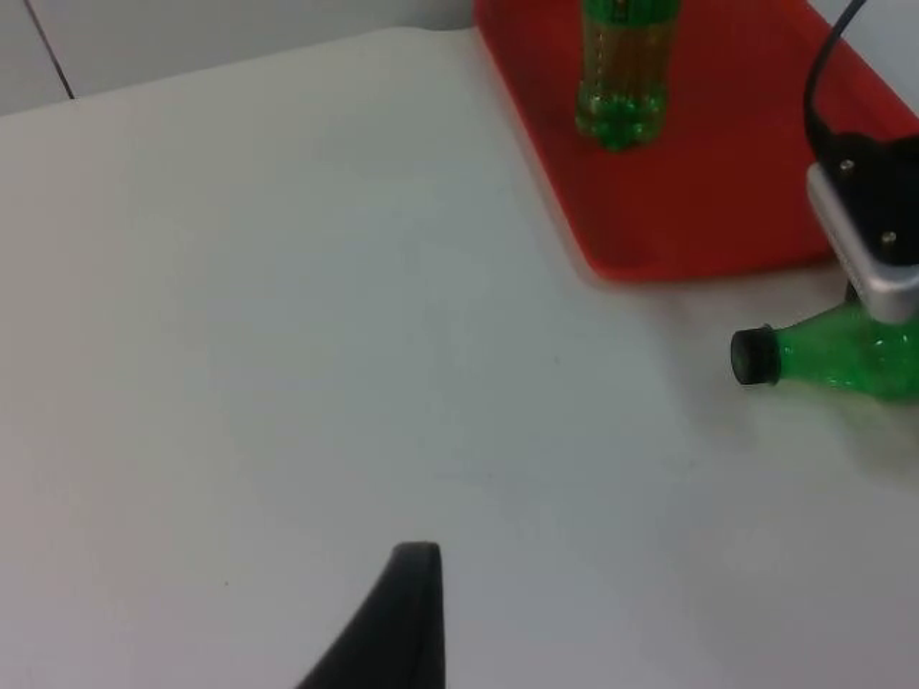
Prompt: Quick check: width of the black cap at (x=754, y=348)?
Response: approx. 2.3 centimetres

